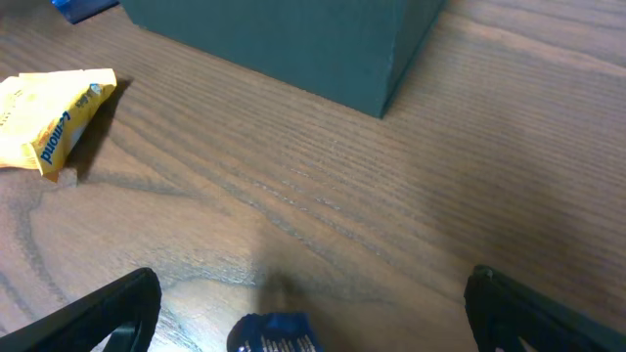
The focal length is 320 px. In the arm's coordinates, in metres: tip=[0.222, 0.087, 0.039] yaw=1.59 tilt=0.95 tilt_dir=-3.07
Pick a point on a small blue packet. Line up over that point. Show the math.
Small blue packet: at (277, 331)
Spot straight below the gripper: (317, 311)
Error right in the picture ≈ -0.014 m
Error up in the picture ≈ -0.010 m
Picture right, in the arm's axes = (cos(yaw), sin(yaw)) = (cos(1.59), sin(1.59)) = (-0.019, 1.000)
Picture up, in the arm's axes = (-sin(yaw), cos(yaw)) = (-1.000, -0.019)
Move = error right · picture right + error up · picture up = -0.014 · (-0.019, 1.000) + (-0.010) · (-1.000, -0.019) = (0.010, -0.014) m
New position = tip + move = (0.222, 0.087) + (0.010, -0.014) = (0.232, 0.073) m
Distance to move = √(0.010² + (-0.014)²) = 0.017 m
Lined up already (within 0.02 m)? 0.017 < 0.02, so yes
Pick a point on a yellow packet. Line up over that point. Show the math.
Yellow packet: at (51, 102)
Spot straight below the gripper: (317, 311)
Error right in the picture ≈ -0.147 m
Error up in the picture ≈ 0.104 m
Picture right, in the arm's axes = (cos(yaw), sin(yaw)) = (cos(1.59), sin(1.59)) = (-0.019, 1.000)
Picture up, in the arm's axes = (-sin(yaw), cos(yaw)) = (-1.000, -0.019)
Move = error right · picture right + error up · picture up = -0.147 · (-0.019, 1.000) + 0.104 · (-1.000, -0.019) = (-0.101, -0.149) m
New position = tip + move = (0.222, 0.087) + (-0.101, -0.149) = (0.121, -0.062) m
Distance to move = √((-0.101)² + (-0.149)²) = 0.180 m
Lined up already (within 0.02 m)? 0.180 ≥ 0.02, so no
